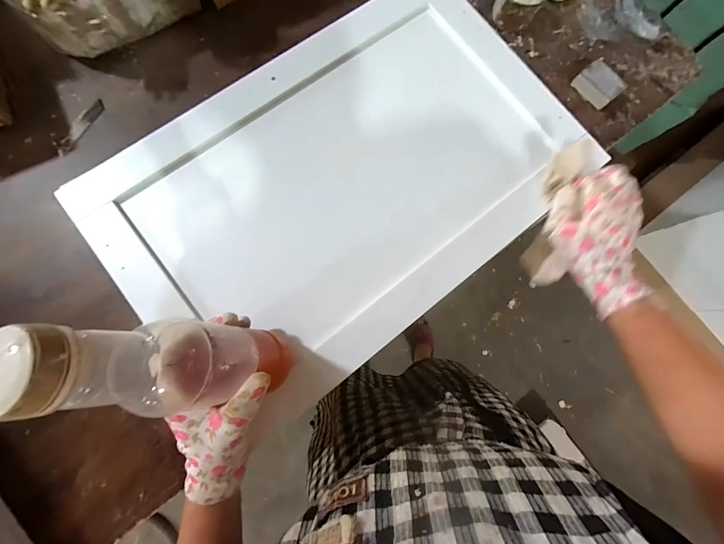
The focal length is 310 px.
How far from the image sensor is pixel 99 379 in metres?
0.15

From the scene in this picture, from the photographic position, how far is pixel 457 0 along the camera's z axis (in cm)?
40.4

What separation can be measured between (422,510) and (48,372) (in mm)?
213

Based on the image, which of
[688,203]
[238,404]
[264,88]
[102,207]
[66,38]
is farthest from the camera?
[688,203]

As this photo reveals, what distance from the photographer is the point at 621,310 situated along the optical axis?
302 millimetres

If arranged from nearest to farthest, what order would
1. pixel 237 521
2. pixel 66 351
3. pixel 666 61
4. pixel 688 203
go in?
pixel 66 351
pixel 237 521
pixel 666 61
pixel 688 203

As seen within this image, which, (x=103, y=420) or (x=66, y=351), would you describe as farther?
(x=103, y=420)

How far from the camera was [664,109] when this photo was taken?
39.75 inches

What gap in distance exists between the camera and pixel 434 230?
0.41 metres

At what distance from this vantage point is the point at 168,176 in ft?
1.17

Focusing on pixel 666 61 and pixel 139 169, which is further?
pixel 666 61

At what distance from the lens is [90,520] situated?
0.37 m

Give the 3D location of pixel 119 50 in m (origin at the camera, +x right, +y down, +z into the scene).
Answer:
(-0.366, -0.335, 0.462)

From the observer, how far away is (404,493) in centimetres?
21.2

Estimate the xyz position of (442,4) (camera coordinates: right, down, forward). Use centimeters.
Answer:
(10.5, -34.9, 40.0)

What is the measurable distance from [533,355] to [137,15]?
145.3 centimetres

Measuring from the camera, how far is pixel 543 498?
0.624 ft

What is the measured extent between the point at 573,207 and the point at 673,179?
1.43 m

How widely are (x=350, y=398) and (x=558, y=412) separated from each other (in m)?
1.07

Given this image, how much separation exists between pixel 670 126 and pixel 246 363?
1501 mm

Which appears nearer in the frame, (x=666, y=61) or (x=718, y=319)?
(x=666, y=61)

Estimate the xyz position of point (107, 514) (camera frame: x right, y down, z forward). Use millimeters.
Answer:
(-313, 298, 377)

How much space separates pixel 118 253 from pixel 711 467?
1.851 feet
